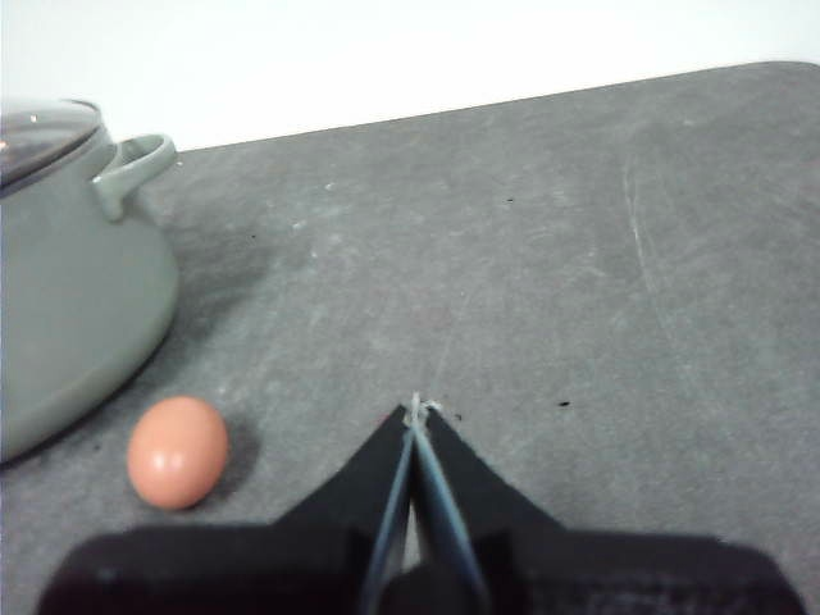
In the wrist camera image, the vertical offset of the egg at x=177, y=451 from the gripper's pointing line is 7.9 centimeters down.
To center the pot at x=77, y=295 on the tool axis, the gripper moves 17.5 centimeters to the left and 3.0 centimeters down.
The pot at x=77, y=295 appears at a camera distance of 29.7 centimeters.
